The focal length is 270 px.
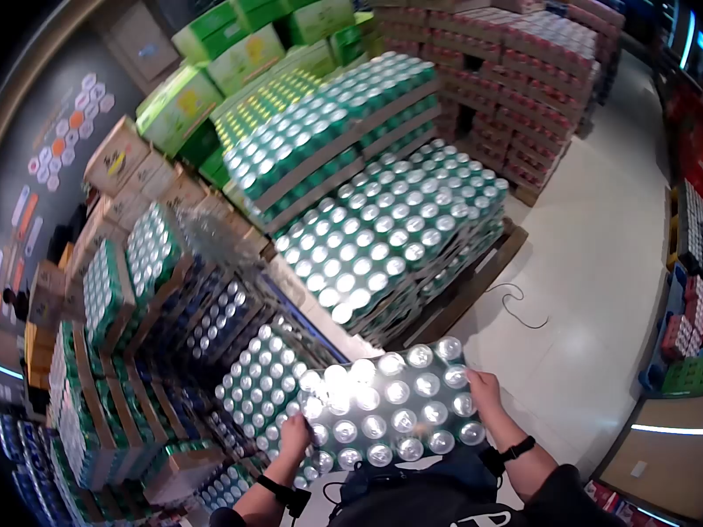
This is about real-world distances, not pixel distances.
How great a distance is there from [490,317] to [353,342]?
2.557 ft

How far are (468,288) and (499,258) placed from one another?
255mm

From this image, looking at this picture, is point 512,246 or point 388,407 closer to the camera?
point 388,407

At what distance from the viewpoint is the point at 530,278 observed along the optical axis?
1302mm

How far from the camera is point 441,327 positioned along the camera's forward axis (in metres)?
1.291

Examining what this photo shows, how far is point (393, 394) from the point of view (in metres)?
0.532

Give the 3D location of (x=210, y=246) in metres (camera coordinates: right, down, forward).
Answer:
(-0.621, -0.080, 1.081)

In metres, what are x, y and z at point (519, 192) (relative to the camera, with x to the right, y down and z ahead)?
(1.063, -0.466, 1.452)

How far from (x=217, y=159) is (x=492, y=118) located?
1.510m

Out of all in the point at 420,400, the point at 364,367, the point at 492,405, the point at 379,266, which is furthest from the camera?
the point at 379,266

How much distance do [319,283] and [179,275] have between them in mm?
516

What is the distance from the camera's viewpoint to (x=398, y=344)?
4.167ft

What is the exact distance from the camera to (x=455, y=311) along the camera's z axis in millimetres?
1298

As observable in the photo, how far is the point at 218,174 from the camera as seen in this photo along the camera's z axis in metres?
1.342

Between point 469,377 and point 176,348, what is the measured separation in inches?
45.02

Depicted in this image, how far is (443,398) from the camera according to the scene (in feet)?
1.638

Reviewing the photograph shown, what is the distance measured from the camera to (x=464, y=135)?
4.978 feet

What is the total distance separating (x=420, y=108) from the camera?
2.902 ft

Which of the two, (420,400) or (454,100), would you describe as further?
(454,100)

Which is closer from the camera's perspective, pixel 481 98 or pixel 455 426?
pixel 455 426

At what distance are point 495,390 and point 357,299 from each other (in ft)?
1.420

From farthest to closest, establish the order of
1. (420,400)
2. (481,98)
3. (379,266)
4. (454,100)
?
(454,100)
(481,98)
(379,266)
(420,400)

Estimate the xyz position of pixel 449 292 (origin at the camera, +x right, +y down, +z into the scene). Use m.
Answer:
(0.487, 0.145, 1.294)
